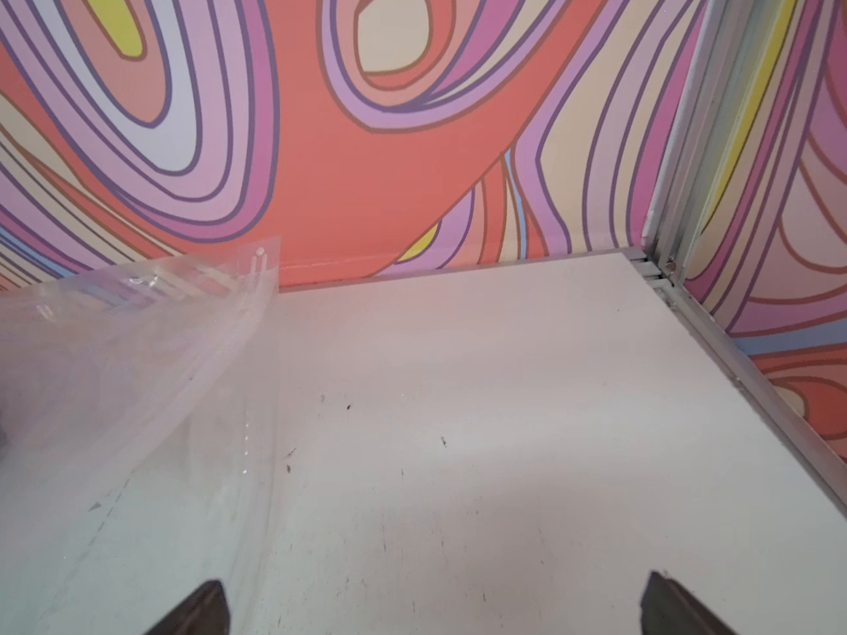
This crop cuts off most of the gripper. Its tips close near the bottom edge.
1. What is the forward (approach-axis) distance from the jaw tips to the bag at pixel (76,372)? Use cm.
22.9 centimetres
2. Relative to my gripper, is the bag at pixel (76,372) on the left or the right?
left
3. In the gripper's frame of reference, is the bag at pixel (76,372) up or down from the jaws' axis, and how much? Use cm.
7.2 centimetres down
